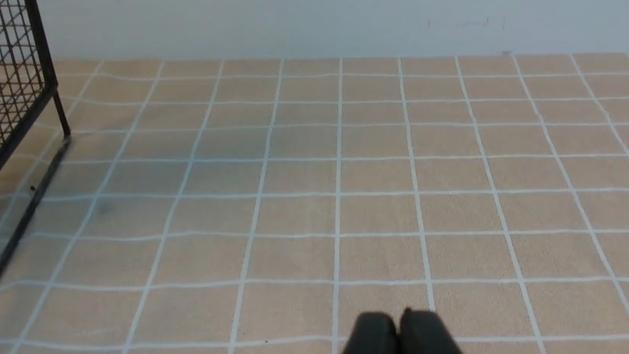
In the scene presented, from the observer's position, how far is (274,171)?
45.8cm

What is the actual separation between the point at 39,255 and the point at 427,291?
0.21m

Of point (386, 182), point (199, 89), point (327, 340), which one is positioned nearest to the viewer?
point (327, 340)

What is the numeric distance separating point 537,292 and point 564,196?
9.0 centimetres

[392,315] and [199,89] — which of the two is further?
[199,89]

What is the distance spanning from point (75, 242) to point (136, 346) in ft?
0.31

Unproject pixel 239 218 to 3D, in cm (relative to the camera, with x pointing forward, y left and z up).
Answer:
(41.7, 4.4, -2.5)

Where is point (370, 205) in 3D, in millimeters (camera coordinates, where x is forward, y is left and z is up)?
(421, -34, -17)

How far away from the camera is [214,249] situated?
15.53 inches

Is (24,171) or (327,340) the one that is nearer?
(327,340)

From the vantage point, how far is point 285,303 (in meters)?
0.36

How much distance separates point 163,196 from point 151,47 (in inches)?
8.03

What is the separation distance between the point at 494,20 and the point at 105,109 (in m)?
0.32

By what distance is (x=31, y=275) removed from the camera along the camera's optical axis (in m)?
0.39

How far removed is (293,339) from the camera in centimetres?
33.6

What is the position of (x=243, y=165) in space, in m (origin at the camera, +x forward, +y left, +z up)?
(0.465, 0.047, 0.008)

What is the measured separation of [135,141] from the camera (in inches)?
19.55

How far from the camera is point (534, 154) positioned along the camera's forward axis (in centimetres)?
45.8

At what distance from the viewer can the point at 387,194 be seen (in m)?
0.43

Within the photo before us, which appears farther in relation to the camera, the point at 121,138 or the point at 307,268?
the point at 121,138

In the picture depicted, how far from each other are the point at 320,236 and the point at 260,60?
0.24 meters

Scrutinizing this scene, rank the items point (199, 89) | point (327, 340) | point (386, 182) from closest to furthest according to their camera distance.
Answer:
point (327, 340)
point (386, 182)
point (199, 89)

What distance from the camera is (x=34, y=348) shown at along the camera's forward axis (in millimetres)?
342
